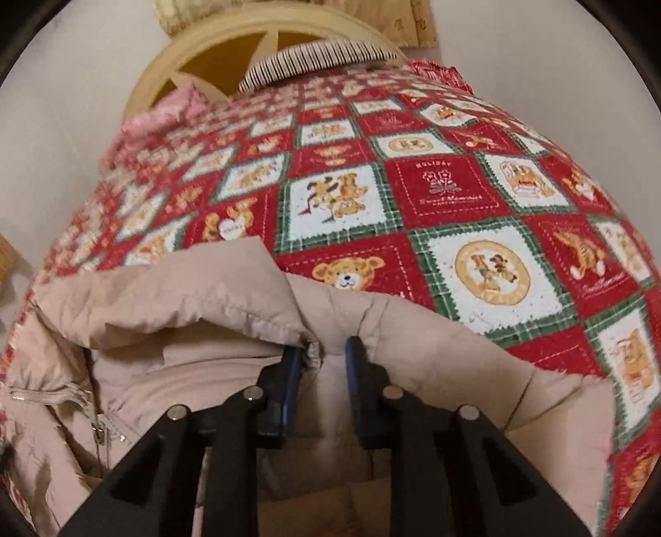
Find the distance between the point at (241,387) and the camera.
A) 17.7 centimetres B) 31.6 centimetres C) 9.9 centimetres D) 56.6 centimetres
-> C
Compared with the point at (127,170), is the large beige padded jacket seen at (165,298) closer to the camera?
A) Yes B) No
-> A
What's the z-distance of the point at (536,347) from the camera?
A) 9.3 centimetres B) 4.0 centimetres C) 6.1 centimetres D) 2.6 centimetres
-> A
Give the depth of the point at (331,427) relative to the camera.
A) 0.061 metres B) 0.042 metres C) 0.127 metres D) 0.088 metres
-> D
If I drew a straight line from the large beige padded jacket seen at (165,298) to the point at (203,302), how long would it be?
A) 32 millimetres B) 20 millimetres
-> B
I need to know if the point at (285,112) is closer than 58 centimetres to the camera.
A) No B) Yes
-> B
